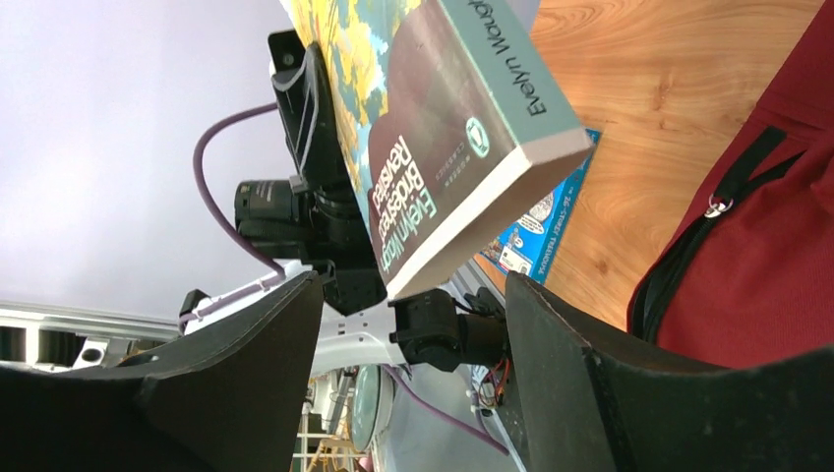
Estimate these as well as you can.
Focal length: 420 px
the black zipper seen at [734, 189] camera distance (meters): 0.253
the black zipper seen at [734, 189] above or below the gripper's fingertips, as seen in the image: above
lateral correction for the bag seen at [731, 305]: right
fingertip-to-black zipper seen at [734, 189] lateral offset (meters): right by 0.201
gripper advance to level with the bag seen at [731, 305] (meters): 0.052
